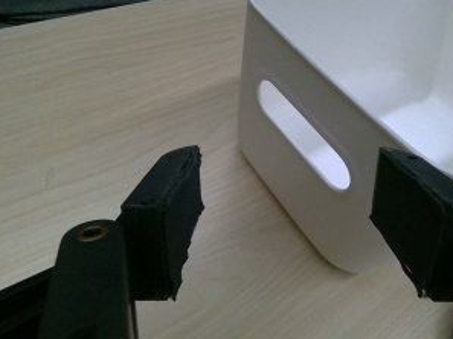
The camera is 24.4 cm above the work surface.
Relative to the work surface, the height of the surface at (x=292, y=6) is 11.8 cm.
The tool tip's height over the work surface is 15.1 cm.
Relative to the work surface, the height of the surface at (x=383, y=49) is 4.0 cm.
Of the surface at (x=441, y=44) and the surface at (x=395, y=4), the surface at (x=395, y=4) is higher.
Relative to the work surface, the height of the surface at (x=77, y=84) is 0.0 cm.
